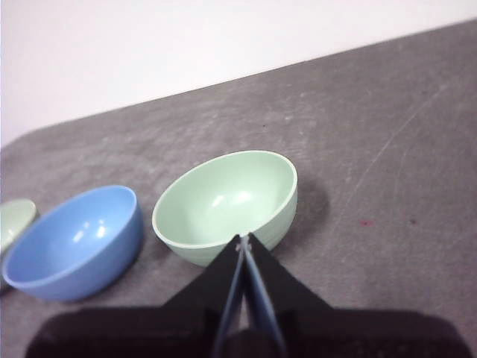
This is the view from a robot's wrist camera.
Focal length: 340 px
Tell me whether the jaws would still fall short of the pale green ribbed bowl at x=227, y=205 once pushed 20 in along their axis.
No

Can you confirm the pale green ribbed bowl at x=227, y=205 lies to the right of the end effector?
No

